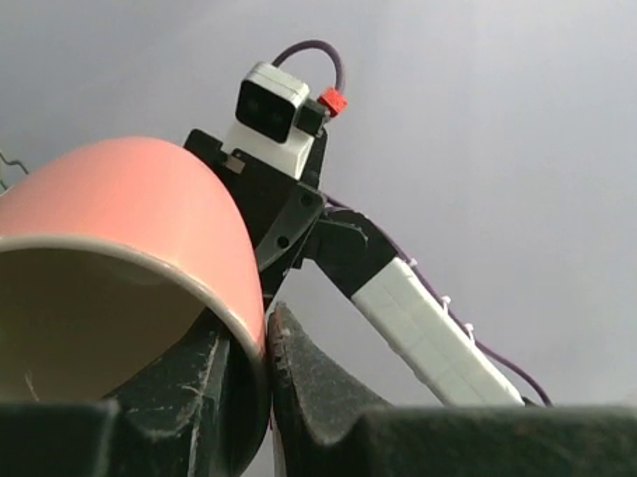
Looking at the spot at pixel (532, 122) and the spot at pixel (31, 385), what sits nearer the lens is the spot at pixel (31, 385).
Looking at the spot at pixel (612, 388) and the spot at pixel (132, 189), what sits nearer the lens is the spot at pixel (132, 189).
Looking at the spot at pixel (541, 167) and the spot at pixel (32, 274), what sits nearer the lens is the spot at pixel (32, 274).
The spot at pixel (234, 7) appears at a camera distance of 0.768m.
